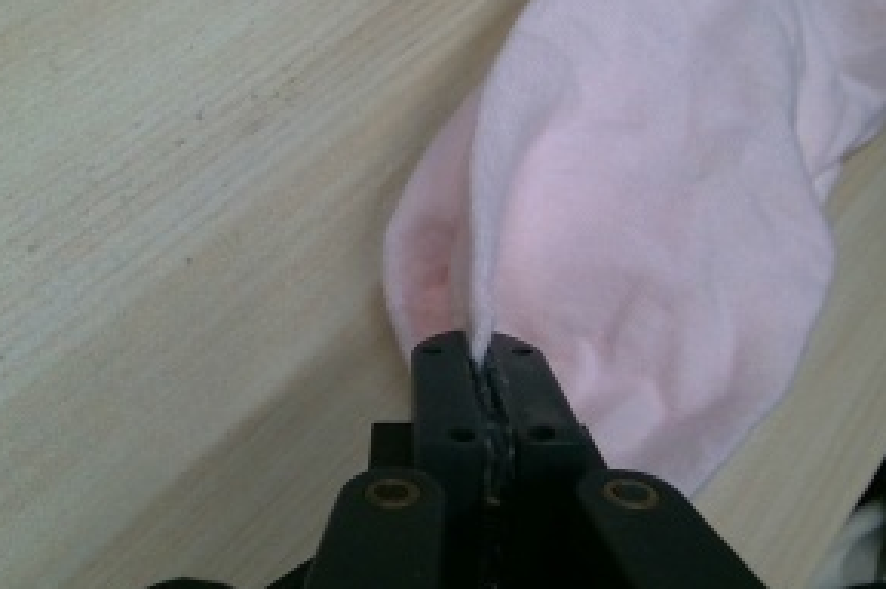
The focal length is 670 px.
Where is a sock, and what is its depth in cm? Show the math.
Location: (651, 185)
Opposite edges: (491, 70), (832, 252)
Span in pixels = sqrt((832 - 491)^2 + (252 - 70)^2) = 387 px
Actual span ≈ 6.8 cm
Depth = focal length * actual span / span in pixels = 670 * 6.8 / 387 = 11.8 cm
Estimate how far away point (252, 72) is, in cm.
13.3
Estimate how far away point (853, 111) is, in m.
0.16
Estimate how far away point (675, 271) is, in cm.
11.2
